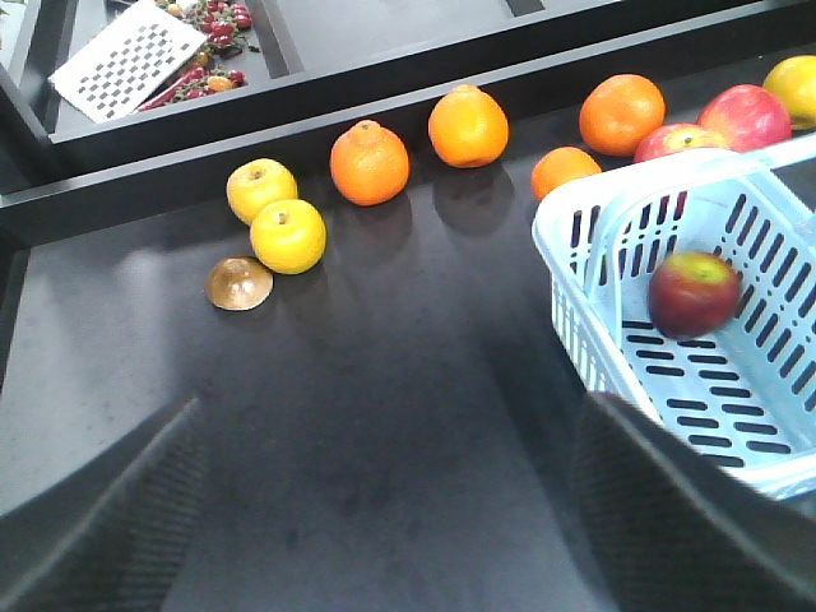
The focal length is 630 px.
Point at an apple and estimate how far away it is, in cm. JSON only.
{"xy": [695, 292], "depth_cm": 53.5}
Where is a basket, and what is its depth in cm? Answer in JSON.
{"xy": [732, 389], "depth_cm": 54.9}
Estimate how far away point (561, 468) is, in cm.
52.7
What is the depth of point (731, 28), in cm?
80.2
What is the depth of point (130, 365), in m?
0.649
